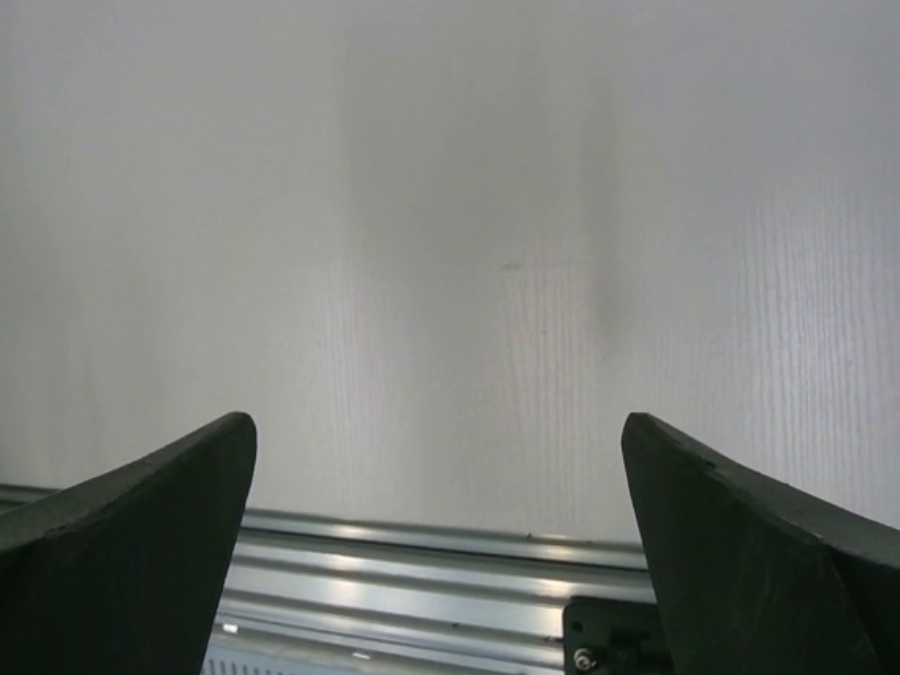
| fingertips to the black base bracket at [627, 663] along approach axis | 9 mm |
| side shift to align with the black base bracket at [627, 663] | 112 mm to the right |
